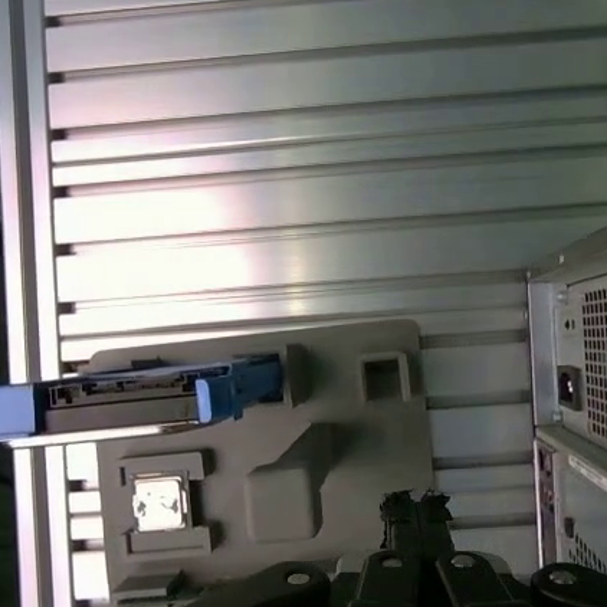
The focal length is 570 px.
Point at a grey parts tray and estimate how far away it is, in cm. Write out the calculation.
Position in the image: (212, 502)
Opposite edges: (102, 492), (431, 456)
Size in pixels = √((431 - 102)² + (492 - 456)²) = 331 px
Actual size ≈ 21.4 cm
Distance = focal length × actual size / size in pixels = 570 × 21.4 / 331 = 36.9 cm
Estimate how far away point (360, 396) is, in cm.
33.3
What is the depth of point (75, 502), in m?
0.374
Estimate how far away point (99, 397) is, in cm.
22.1
